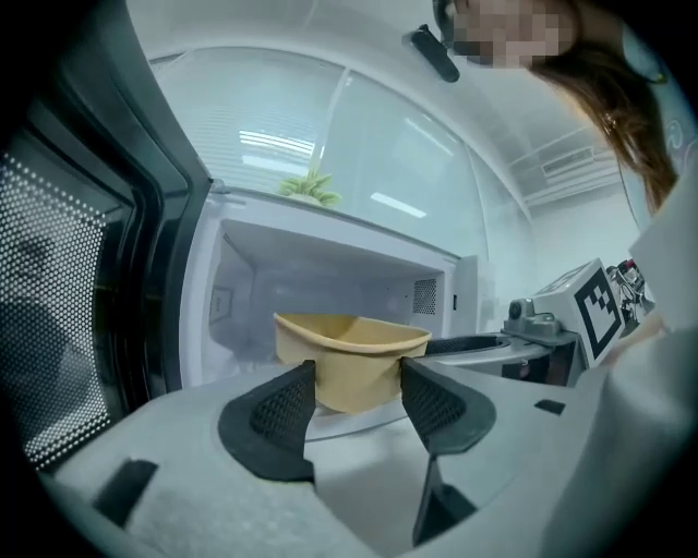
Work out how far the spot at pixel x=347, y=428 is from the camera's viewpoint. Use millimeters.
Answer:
Roughly 141 mm.
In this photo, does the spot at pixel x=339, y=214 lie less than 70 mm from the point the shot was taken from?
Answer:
Nope.
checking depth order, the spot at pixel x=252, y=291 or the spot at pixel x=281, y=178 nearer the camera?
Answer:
The spot at pixel x=252, y=291 is nearer the lens.
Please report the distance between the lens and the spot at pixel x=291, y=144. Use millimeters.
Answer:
I'd say 438 mm.
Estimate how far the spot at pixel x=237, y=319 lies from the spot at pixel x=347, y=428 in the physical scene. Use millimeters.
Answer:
roughly 278 mm
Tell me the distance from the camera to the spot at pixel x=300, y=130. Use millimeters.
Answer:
452 mm or so.
